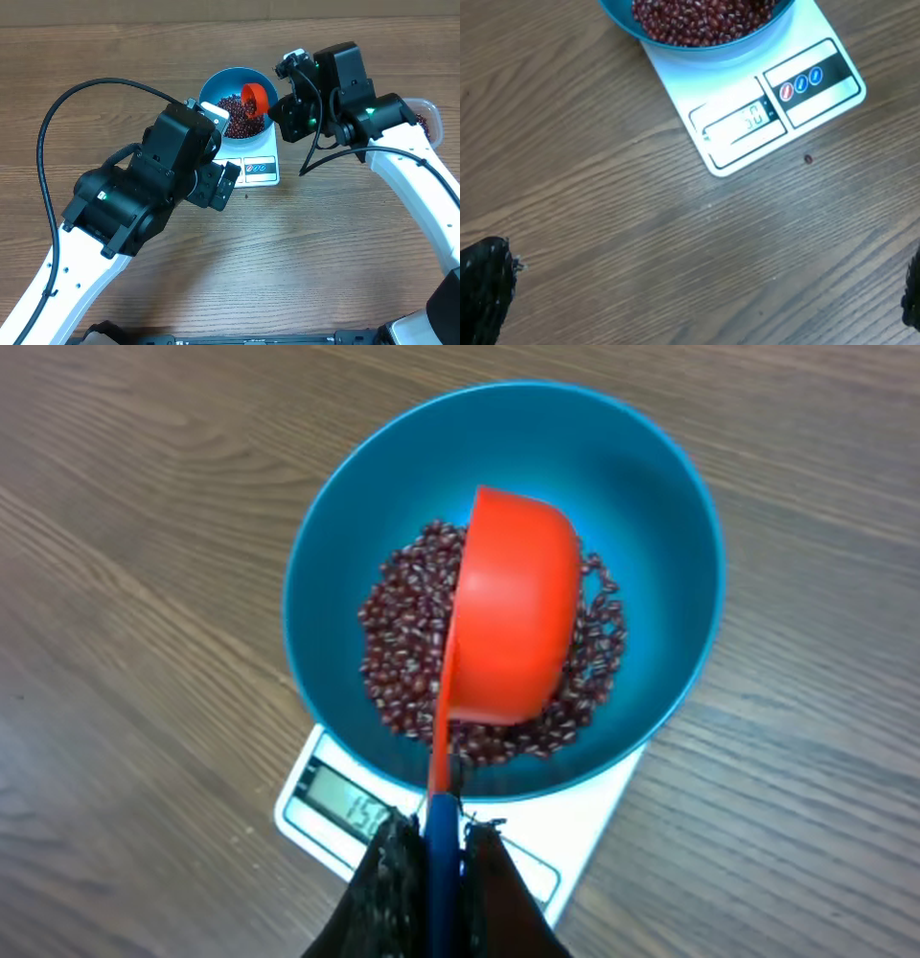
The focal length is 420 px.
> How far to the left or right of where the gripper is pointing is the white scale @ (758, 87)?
right by 3.4cm
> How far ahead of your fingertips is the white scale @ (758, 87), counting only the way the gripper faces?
26.4cm
